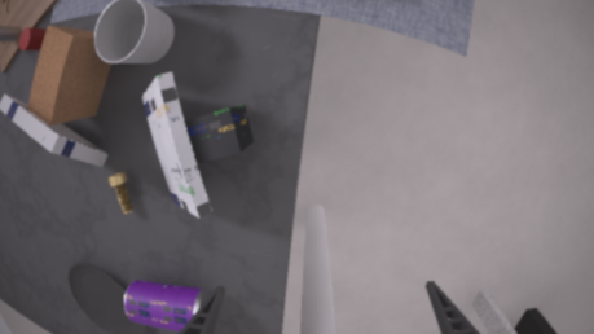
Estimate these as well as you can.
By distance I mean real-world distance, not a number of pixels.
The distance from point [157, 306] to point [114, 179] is 0.17 metres.
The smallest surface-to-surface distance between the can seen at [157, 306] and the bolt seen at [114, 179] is 0.11 metres.
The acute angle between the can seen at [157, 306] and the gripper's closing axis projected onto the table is 3 deg.
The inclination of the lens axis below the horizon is 75 deg.
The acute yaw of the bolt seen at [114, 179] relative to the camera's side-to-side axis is 81 deg.
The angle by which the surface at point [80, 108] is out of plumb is 0 deg.
